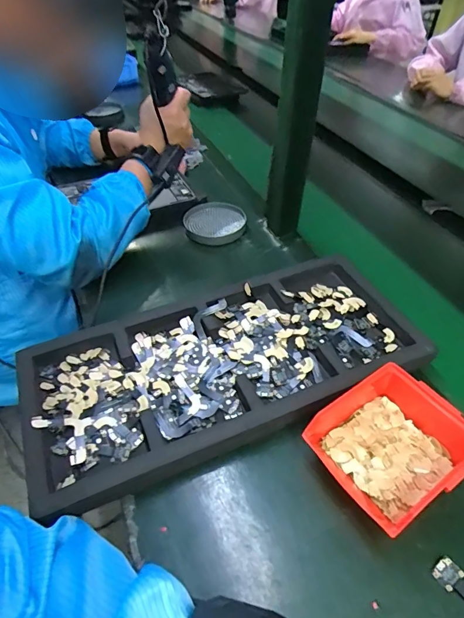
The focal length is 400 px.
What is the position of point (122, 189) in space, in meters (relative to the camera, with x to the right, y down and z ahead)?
(-0.173, -0.189, 0.639)

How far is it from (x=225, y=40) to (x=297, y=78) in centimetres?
186.1

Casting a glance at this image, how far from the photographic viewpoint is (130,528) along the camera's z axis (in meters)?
0.393

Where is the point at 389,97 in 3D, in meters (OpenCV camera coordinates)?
(0.683, -0.917, 1.745)

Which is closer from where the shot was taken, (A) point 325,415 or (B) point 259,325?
(A) point 325,415

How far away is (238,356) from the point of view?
516 millimetres

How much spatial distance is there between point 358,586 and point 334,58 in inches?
80.22

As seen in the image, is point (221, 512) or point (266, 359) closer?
point (221, 512)

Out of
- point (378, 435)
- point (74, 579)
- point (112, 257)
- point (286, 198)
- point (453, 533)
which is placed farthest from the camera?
point (286, 198)

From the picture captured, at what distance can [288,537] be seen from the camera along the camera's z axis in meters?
0.388

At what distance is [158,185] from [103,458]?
44.3 cm

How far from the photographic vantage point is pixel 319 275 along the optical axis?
24.39 inches

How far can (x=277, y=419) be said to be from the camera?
44.3 cm

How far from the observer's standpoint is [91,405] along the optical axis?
1.553 ft

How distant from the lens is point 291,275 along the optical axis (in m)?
0.621

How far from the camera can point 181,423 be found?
457 millimetres

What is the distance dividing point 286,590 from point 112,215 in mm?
529

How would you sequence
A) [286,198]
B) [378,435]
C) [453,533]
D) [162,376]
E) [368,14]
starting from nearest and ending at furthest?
1. [453,533]
2. [378,435]
3. [162,376]
4. [286,198]
5. [368,14]

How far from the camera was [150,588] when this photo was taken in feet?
0.978

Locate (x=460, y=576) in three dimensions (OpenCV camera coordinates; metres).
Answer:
(0.202, 0.237, 0.356)

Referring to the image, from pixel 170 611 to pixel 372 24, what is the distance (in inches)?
85.24

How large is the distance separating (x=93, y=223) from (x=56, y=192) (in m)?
0.068

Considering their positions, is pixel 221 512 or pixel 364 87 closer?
pixel 221 512
